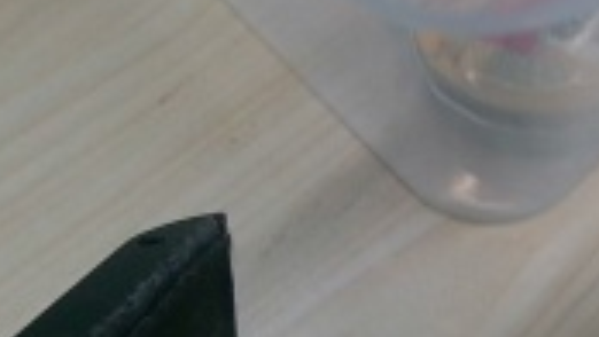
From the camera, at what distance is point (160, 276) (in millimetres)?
85

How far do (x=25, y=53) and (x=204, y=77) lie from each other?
0.058m

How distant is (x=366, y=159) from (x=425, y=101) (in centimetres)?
2.4

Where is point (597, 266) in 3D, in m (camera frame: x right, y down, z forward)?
(0.075, 0.025, 0.179)

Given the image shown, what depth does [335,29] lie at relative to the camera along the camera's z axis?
0.754ft

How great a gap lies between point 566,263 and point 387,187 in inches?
2.05

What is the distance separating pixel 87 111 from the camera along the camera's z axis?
0.780ft

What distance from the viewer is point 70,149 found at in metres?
0.233

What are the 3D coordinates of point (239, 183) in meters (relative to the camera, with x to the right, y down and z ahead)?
(-0.015, 0.004, 0.214)

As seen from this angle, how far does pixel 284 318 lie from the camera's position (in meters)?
0.194

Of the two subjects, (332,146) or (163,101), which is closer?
(332,146)

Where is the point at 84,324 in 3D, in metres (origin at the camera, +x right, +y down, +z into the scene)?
(-0.020, 0.015, 0.076)

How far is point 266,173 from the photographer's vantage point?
0.214m

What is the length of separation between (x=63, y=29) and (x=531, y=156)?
0.493 ft

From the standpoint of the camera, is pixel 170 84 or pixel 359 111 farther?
pixel 170 84

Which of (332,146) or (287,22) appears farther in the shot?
(287,22)

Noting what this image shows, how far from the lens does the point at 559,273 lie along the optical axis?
18.0 cm

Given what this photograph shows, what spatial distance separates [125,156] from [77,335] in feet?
0.514

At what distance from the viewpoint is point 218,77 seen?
0.762ft

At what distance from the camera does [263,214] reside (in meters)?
0.208
